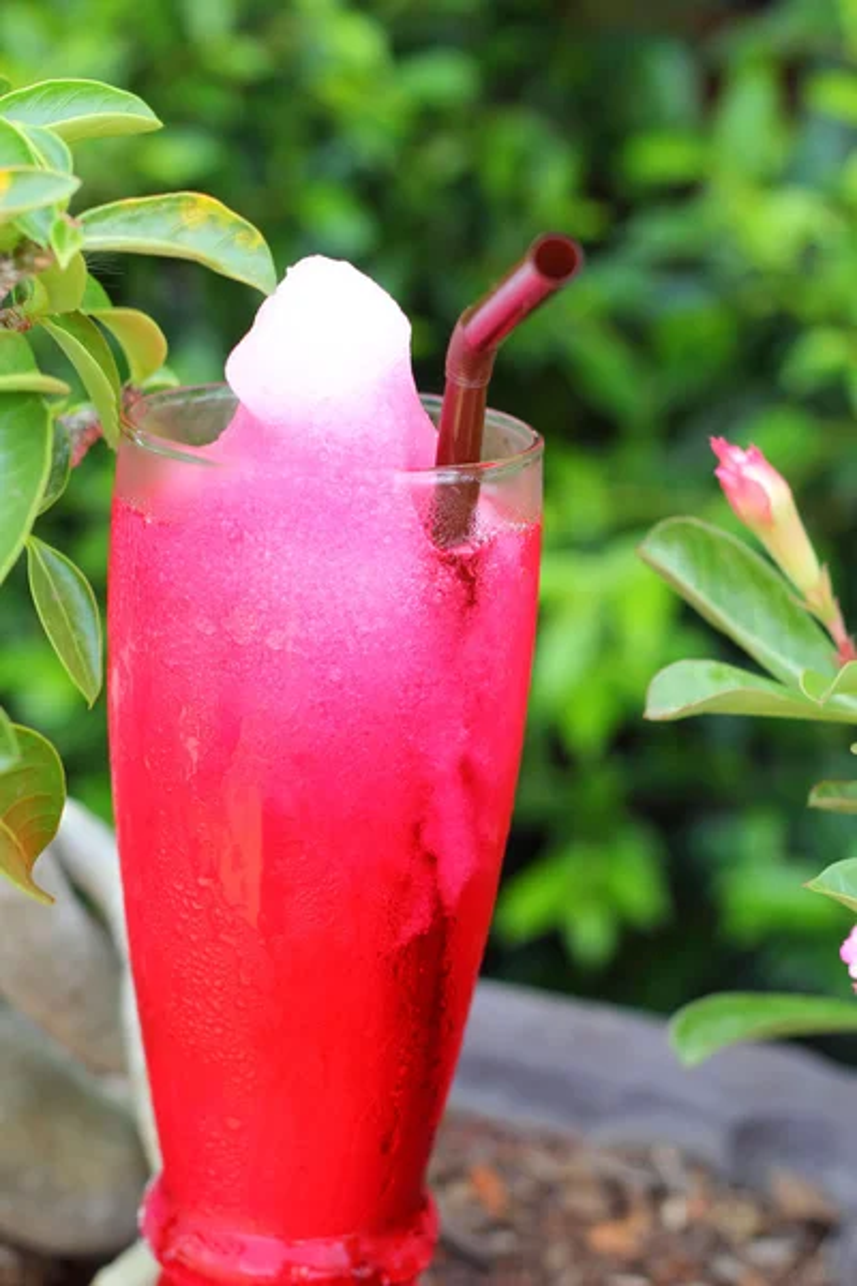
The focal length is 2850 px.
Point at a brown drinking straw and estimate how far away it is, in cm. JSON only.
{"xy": [480, 363], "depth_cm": 50.5}
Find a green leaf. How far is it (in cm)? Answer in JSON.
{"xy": [183, 234], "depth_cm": 49.1}
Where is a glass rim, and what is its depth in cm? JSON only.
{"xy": [427, 399], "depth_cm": 56.8}
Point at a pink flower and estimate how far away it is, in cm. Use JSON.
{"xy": [770, 515], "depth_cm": 54.2}
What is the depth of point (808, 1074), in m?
0.741
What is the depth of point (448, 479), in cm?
51.1
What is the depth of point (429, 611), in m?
0.516
